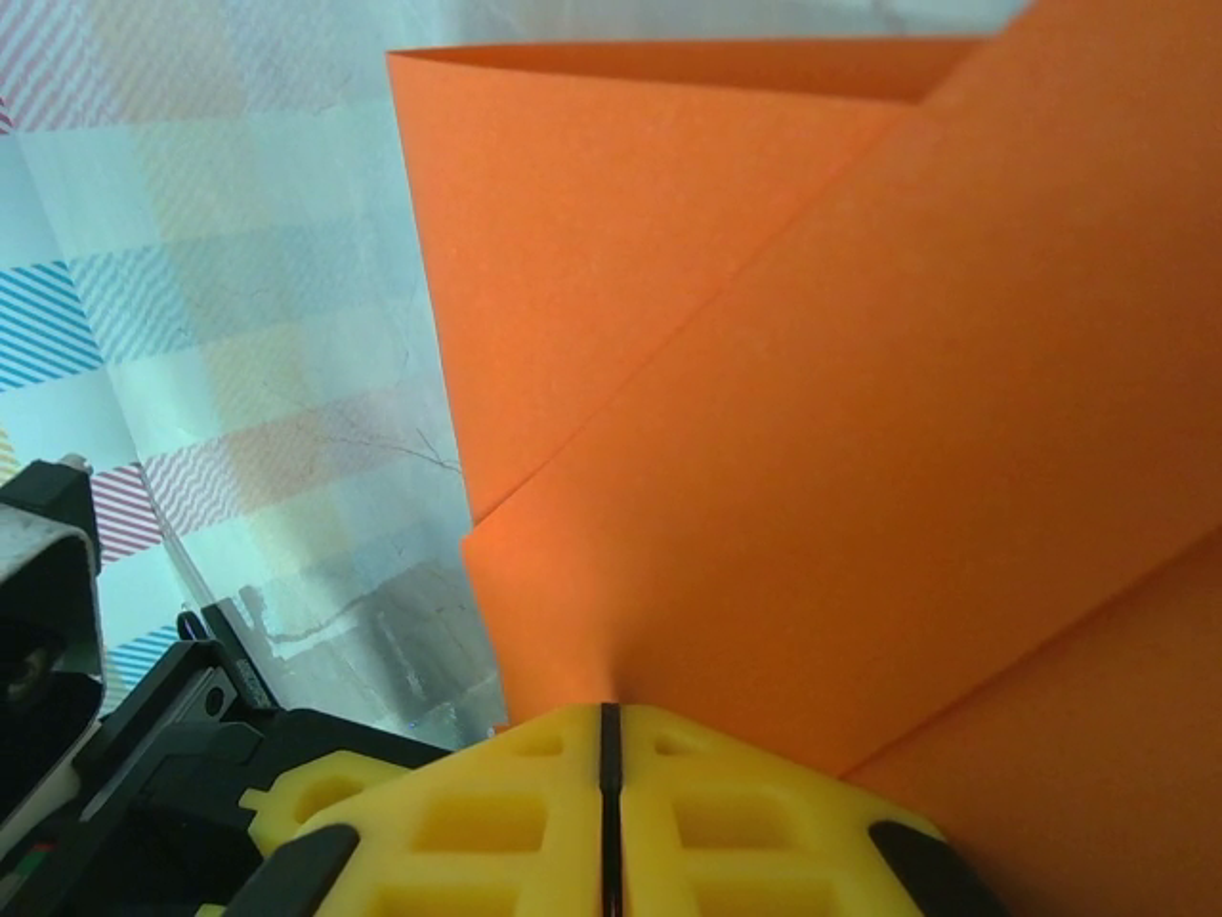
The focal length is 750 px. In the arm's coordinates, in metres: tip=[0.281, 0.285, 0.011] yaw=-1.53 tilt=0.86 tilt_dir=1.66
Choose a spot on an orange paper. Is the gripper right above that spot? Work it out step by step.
Orange paper: pixel (829, 333)
Going straight down, the gripper lands at: (638, 727)
Gap right in the picture ≈ 0.021 m
Gap up in the picture ≈ 0.058 m
Picture right, in the arm's axes = (cos(yaw), sin(yaw)) = (cos(-1.53), sin(-1.53)) = (0.041, -0.999)
Picture up, in the arm's axes = (-sin(yaw), cos(yaw)) = (0.999, 0.041)
Move = gap right · picture right + gap up · picture up = 0.021 · (0.041, -0.999) + 0.058 · (0.999, 0.041) = (0.059, -0.019) m
New position = tip + move = (0.281, 0.285) + (0.059, -0.019) = (0.340, 0.266) m
Distance to move = √(0.059² + (-0.019)²) = 0.062 m
Lined up (within 0.02 m)? 0.062 ≥ 0.02, so no
